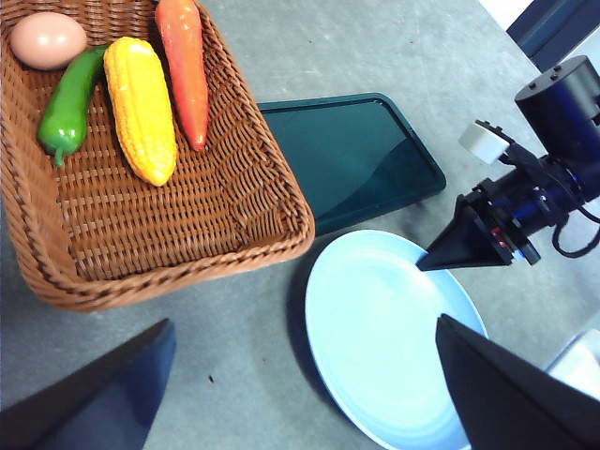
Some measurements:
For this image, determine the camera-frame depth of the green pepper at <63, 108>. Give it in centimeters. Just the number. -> 31.8
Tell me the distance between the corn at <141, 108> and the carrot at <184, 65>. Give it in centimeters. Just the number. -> 7.4
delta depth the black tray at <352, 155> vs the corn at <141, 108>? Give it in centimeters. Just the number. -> 16.7
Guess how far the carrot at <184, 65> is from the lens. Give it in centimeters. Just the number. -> 38.1
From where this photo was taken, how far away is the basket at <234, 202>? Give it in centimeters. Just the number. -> 37.3
